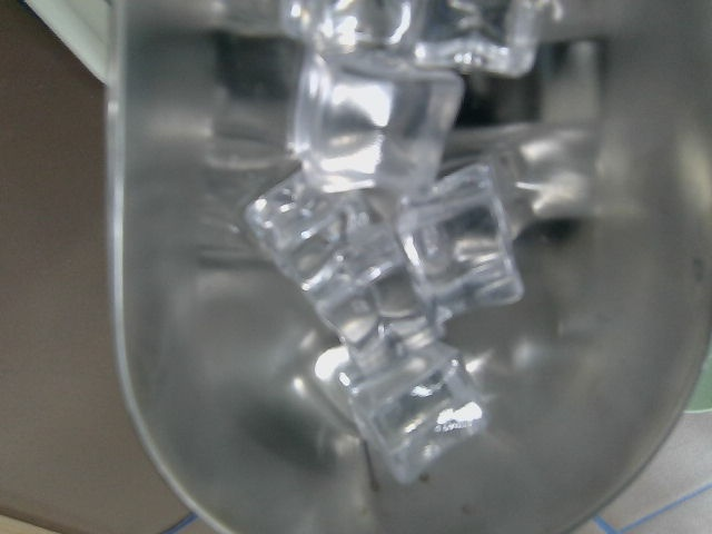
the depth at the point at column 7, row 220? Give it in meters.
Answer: About 0.283 m.
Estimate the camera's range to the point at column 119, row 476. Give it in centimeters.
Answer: About 41.3 cm.
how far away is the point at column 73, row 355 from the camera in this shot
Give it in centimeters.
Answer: About 34.0 cm.
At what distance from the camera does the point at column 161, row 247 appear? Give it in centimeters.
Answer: About 19.9 cm.
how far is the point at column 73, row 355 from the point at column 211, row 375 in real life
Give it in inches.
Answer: About 7.6 in.
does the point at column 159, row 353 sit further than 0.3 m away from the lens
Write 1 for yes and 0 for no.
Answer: 0
